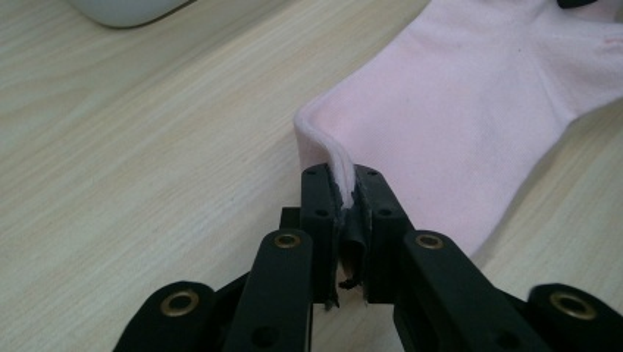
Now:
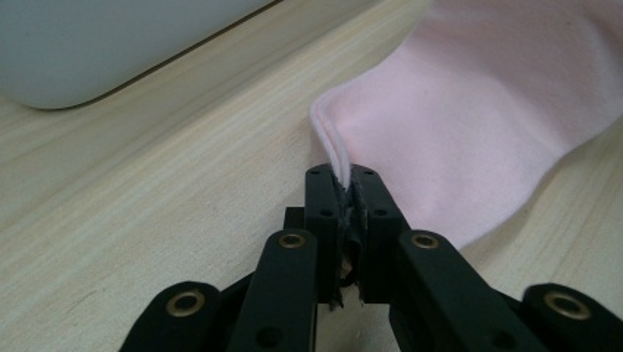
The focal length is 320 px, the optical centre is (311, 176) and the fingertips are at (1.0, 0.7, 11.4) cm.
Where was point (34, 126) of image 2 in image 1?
[101, 43]
